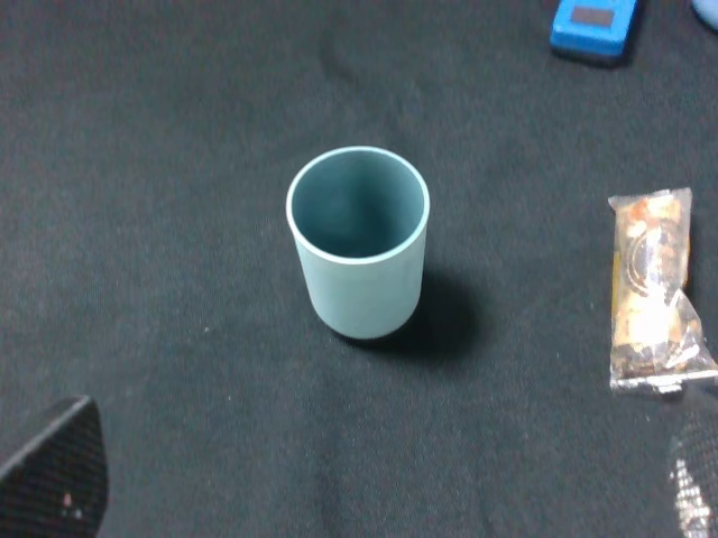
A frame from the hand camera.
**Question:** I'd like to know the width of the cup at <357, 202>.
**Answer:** 6.3 cm.

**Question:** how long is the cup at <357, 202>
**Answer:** 11.1 cm.

